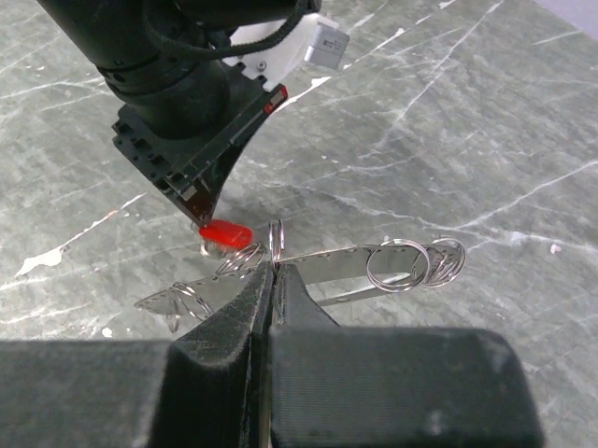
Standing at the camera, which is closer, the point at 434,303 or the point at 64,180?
the point at 434,303

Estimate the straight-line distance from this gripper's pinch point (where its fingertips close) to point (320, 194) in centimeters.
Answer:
20.7

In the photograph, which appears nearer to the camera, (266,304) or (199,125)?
(266,304)

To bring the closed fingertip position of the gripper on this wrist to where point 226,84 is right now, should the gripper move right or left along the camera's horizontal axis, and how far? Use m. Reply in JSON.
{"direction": "left", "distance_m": 0.035}

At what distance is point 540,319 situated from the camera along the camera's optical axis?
31.0cm

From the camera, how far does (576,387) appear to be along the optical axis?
0.290 metres

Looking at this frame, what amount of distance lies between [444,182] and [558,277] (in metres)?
0.118

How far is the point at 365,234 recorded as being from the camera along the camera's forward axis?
33.6 cm

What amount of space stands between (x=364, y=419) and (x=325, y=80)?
0.412m

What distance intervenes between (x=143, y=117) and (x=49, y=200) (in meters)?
0.175

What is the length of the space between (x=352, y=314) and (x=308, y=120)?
18.6cm

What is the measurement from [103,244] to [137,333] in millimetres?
81

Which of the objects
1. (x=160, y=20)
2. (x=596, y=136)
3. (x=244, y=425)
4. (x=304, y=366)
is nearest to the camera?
(x=304, y=366)

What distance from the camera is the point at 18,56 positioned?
1.340ft

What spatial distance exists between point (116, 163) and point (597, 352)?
0.416 m

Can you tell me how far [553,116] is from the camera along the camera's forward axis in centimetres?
40.0

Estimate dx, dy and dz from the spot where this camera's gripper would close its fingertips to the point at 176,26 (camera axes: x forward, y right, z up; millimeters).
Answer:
(34, -49, 108)

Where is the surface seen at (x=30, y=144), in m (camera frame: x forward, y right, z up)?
(0.362, -0.244, 0.073)

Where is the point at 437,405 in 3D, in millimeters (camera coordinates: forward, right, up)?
(30, 10, -14)

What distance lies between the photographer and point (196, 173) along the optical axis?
234mm

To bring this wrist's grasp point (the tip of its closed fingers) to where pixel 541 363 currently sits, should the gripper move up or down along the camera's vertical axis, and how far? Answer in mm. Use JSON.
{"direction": "down", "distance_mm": 84}

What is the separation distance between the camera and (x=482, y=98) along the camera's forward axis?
406 millimetres

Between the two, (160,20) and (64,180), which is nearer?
(160,20)

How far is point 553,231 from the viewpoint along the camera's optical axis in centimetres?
34.4

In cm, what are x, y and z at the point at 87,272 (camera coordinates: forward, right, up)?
(31.2, -16.5, -3.7)

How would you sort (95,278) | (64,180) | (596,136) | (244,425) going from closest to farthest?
(244,425), (95,278), (64,180), (596,136)

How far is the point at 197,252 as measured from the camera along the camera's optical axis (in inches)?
12.73
